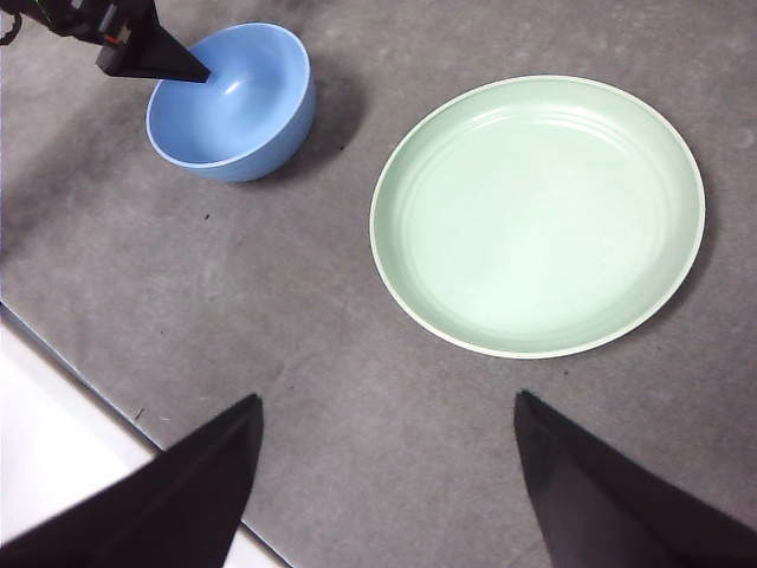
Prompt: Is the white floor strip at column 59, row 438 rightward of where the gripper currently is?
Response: no

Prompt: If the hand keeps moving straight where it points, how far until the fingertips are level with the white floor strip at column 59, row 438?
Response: I'd say 0.213 metres.

